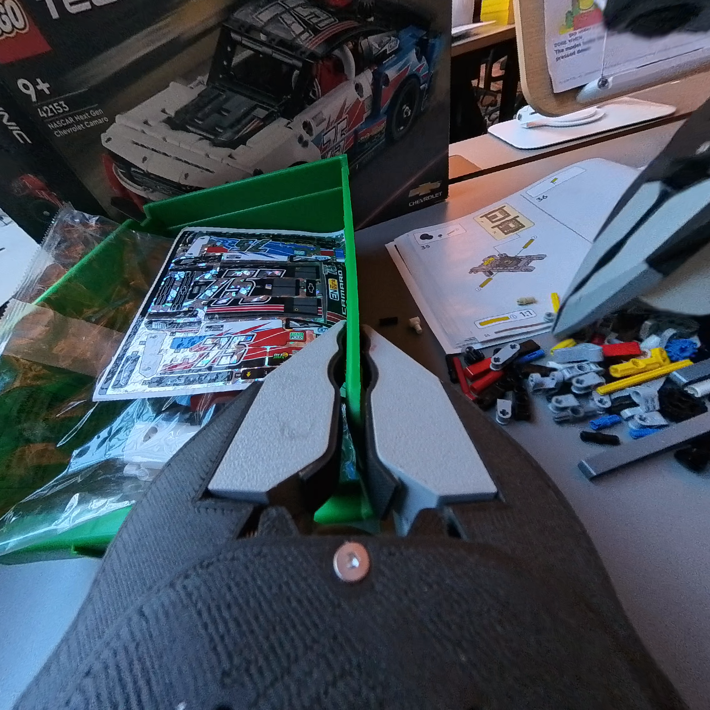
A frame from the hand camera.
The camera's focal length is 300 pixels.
How far away from the viewer does the tray at [347, 246] sit (inches)? No need to be exact.
Answer: 7
Seen from the camera, which is farther off, pixel [145, 525] or pixel [132, 415]?
Answer: pixel [132, 415]
Estimate how far the tray at [347, 246] lies from pixel [361, 239] in the physical scene. Answer in inches. No need to be exact.
Answer: 9
What's the length of the vector from pixel [27, 117] to pixel [132, 415] (inches)? No need to be exact.
Answer: 10
Distance from pixel [632, 324] to pixel [680, 643] (inches)? No need to be exact.
Answer: 7
How much more distant from the viewpoint is pixel [27, 117] than pixel [377, 404] (inches)? No need to be exact.
Answer: 6
Depth reading at pixel [361, 239] (inches)? No need to be exact.
Answer: 15
Tell which is farther away: pixel [680, 643] or pixel [632, 324].
Answer: pixel [632, 324]
